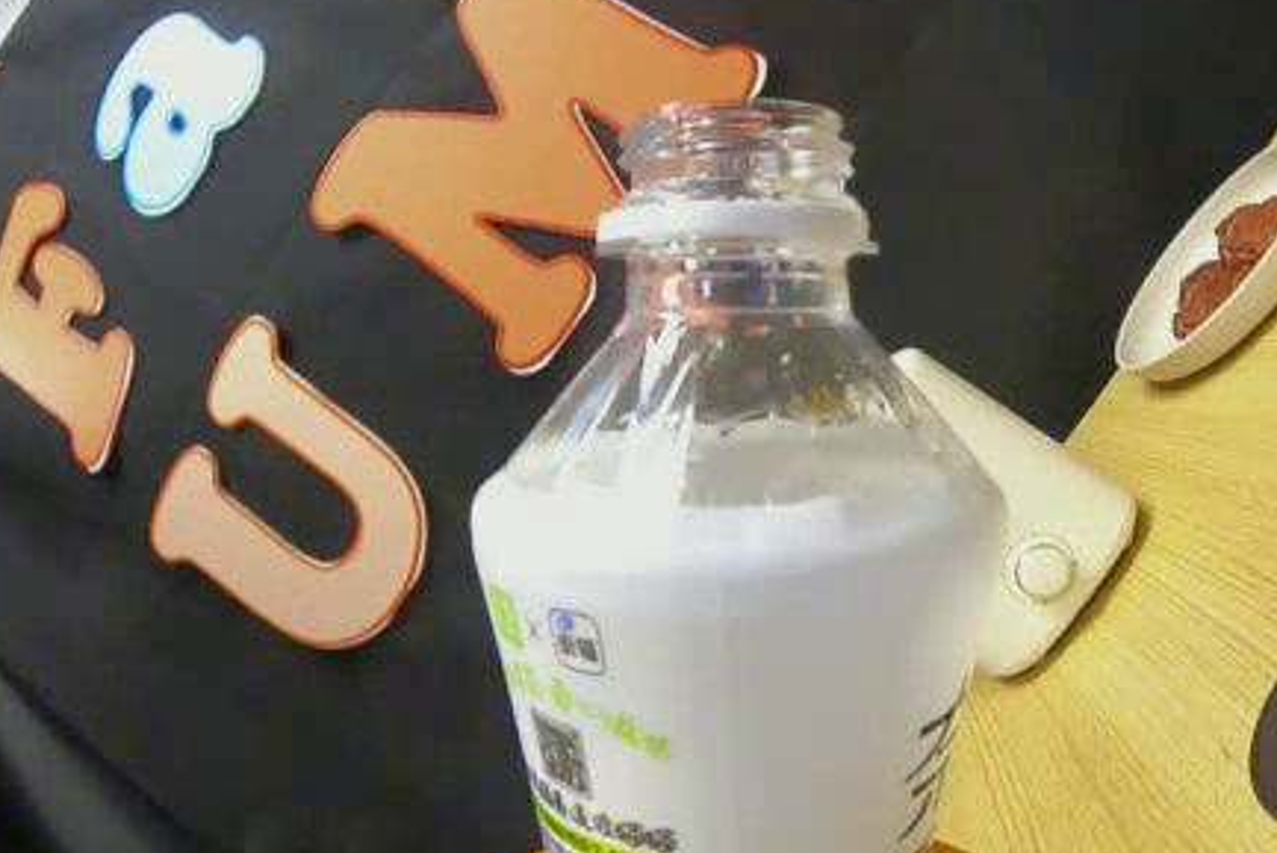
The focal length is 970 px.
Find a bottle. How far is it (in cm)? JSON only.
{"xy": [735, 526], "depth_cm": 8.1}
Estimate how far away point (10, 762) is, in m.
0.75
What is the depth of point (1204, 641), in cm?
31.0
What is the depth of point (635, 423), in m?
0.09
